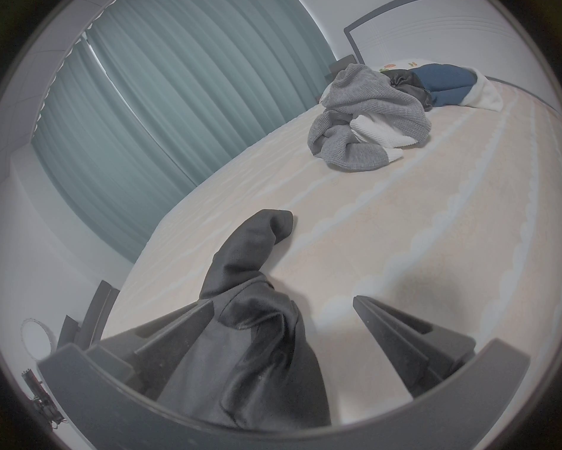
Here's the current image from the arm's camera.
The surface at (172, 174) and the surface at (217, 144) sit about 510 millimetres from each other.
The surface at (273, 115) lies at roughly 1106 millimetres from the camera.
The segment joining the surface at (340, 258) and the surface at (325, 198) has a length of 85 millimetres.
From the viewpoint of this photo, the surface at (286, 237) is 167 millimetres away.
Measured from the camera, the surface at (325, 198) is 183 millimetres away.
